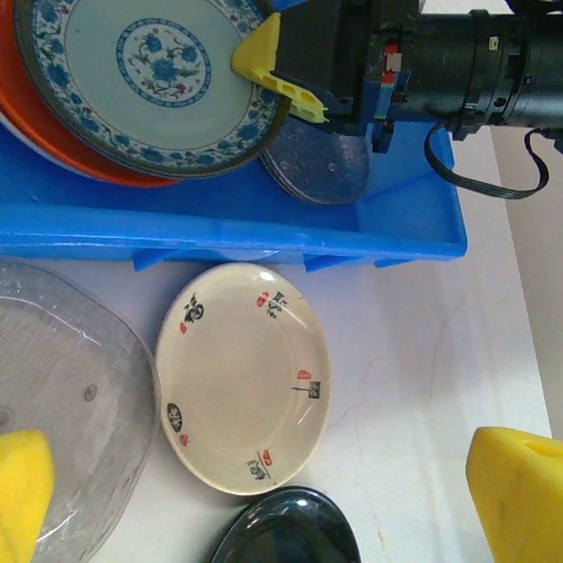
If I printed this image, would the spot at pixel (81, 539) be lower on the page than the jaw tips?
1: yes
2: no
1
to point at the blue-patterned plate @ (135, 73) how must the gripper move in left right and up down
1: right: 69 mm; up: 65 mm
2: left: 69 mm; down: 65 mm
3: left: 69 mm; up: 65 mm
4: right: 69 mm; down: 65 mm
3
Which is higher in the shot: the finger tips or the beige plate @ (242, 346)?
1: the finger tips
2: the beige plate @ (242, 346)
2
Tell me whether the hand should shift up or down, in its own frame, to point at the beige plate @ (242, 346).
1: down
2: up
1
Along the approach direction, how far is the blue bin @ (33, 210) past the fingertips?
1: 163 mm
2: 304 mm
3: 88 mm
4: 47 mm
3
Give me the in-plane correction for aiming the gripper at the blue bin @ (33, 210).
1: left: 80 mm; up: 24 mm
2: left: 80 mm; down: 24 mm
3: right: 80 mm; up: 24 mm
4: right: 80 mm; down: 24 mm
1
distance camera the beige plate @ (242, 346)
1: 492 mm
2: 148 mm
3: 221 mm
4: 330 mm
4
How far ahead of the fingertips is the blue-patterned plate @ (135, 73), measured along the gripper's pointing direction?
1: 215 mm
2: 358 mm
1
